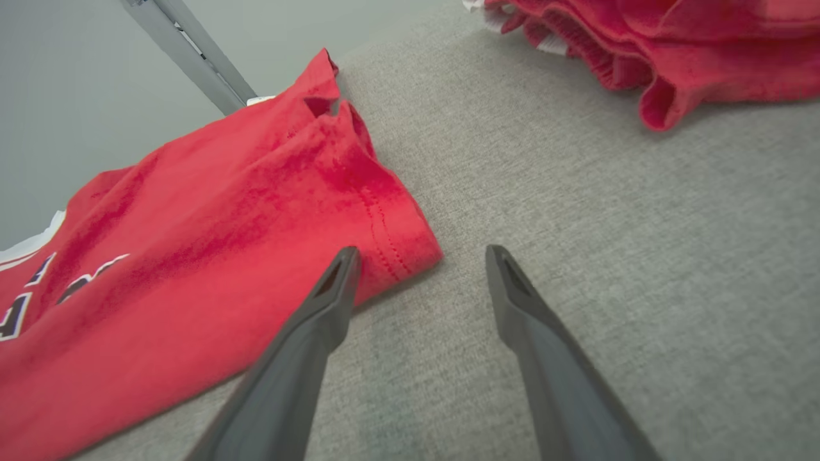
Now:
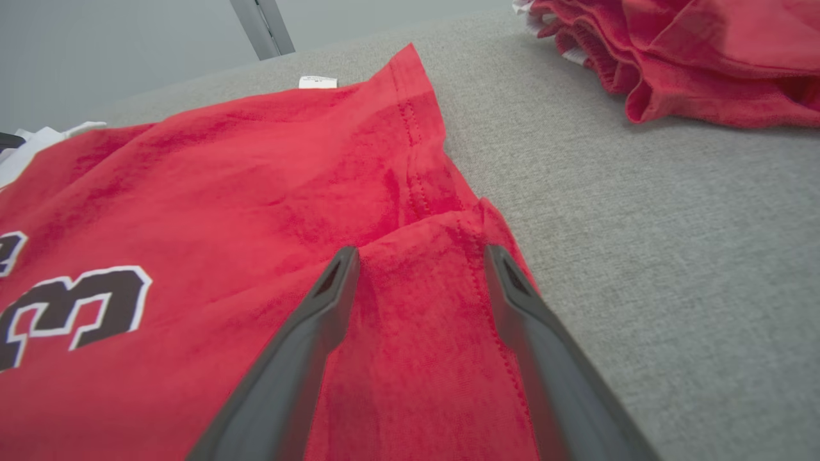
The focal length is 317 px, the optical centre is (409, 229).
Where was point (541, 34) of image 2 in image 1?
[505, 30]
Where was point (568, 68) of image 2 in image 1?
[548, 63]
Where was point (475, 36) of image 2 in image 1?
[430, 47]
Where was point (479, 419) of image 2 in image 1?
out of view
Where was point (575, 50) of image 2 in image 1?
[551, 39]
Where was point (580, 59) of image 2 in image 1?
[561, 48]
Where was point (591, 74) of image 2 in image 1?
[579, 66]
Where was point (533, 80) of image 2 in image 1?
[509, 92]
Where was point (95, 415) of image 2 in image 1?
out of view
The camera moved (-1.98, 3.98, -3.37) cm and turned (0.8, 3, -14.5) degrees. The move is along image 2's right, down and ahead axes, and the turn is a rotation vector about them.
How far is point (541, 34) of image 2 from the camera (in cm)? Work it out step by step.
In image 1: (505, 30)
Lens distortion: small
Corrected for the turn = (505, 30) rotated by (-0.8, -3, 14.5) degrees = (531, 67)
Shift in y = 67 - 34 = 33 px
Pixels from centre = 67 - 229 = -162 px
Depth = (focal length · move down - pixels from centre · move ahead) / shift = (317 · 3.98 - (-162) · (-3.37)) / 33 = (1261.66 - 545.94) / 33 = 715.72 / 33 = 21.7 cm
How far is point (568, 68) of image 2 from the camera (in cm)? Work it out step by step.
In image 1: (548, 63)
Lens distortion: small
Corrected for the turn = (548, 63) rotated by (-0.8, -3, 14.5) degrees = (563, 109)
Shift in y = 109 - 68 = 41 px
Pixels from centre = 109 - 229 = -120 px
Depth = (focal length · move down - pixels from centre · move ahead) / shift = (317 · 3.98 - (-120) · (-3.37)) / 41 = (1261.66 - 404.4) / 41 = 857.26 / 41 = 20.9 cm
